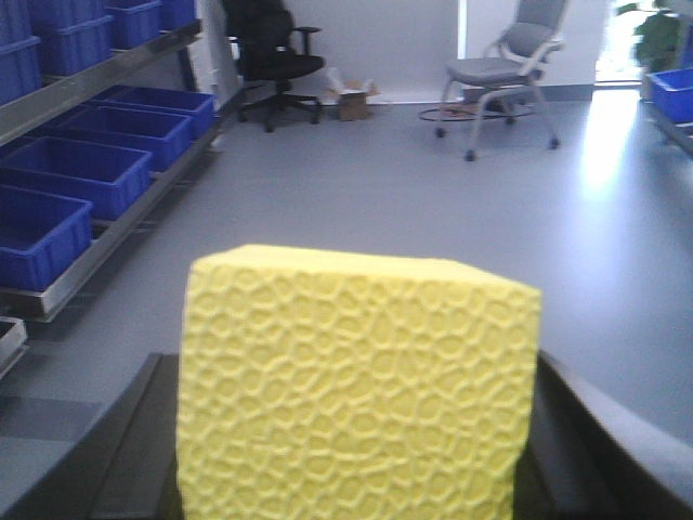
How far back from the lens is point (33, 158)?
1: 0.54 meters
2: 2.24 meters
3: 1.10 meters
2

How far are point (122, 18) and point (30, 217) from each other?
1: 0.89 meters
2: 0.60 meters
3: 1.33 meters
4: 0.40 meters
1

In this photo, does point (122, 18) lie less than 1 meter from the point the shot was taken from?
1: No
2: Yes
1

closest to cam between point (30, 217) and point (439, 317)?
1: point (30, 217)
2: point (439, 317)
2

If I'm looking through this camera, how far away is point (619, 446)?
1: 0.21 meters
2: 0.13 meters
3: 0.08 meters
3

At what distance from the camera does point (12, 191) appear?
1: 0.89 meters
2: 8.34 meters
3: 1.87 meters
4: 3.95 meters
3

